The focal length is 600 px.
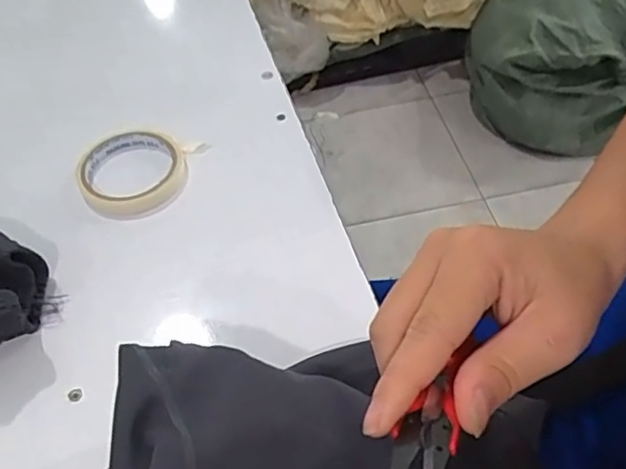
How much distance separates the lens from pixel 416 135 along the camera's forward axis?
1.677 m

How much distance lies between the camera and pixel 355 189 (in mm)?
1521

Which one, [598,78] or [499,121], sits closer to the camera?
[598,78]

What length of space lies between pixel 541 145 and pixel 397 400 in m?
1.492

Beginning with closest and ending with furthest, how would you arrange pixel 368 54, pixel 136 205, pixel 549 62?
1. pixel 136 205
2. pixel 549 62
3. pixel 368 54

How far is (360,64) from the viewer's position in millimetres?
1742

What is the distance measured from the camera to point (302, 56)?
1642 millimetres

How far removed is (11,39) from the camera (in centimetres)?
101.2

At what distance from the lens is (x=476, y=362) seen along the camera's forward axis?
0.225 metres

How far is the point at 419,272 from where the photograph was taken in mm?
252

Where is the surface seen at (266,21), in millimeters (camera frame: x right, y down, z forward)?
(-125, -570, 1618)

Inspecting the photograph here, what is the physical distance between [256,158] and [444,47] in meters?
1.406

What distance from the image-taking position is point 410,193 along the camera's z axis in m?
1.522

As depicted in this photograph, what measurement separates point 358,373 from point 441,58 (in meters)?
1.631

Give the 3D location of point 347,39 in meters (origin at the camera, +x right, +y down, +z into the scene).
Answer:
(0.097, -0.544, 1.688)

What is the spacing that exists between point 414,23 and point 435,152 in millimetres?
385

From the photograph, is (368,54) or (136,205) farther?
(368,54)

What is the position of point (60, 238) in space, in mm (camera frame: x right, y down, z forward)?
(-202, 3, 484)

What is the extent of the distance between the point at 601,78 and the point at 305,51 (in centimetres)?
74.0

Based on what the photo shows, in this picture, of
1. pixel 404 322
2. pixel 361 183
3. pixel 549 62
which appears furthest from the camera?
pixel 361 183

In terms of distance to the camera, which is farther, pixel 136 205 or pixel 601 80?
pixel 601 80

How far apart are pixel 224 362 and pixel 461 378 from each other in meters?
0.167

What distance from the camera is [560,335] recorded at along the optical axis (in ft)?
0.766
